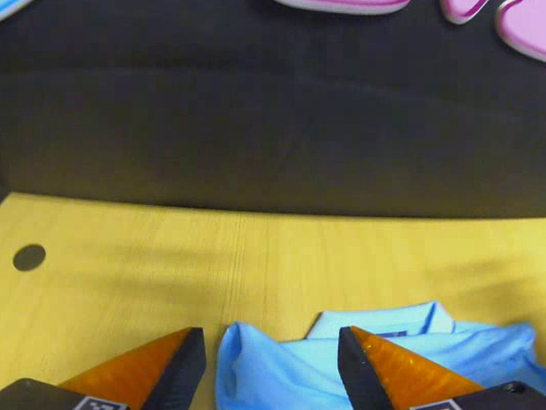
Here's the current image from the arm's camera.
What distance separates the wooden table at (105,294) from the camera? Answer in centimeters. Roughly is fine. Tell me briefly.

33 cm, roughly.

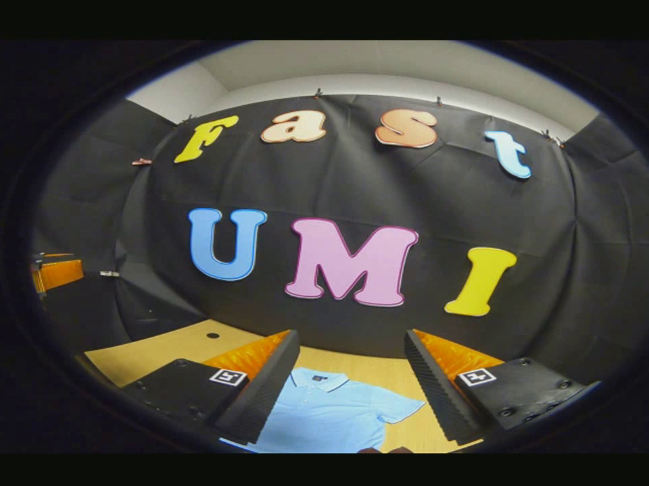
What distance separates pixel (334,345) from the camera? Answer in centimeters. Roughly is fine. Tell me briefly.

75 cm, roughly.

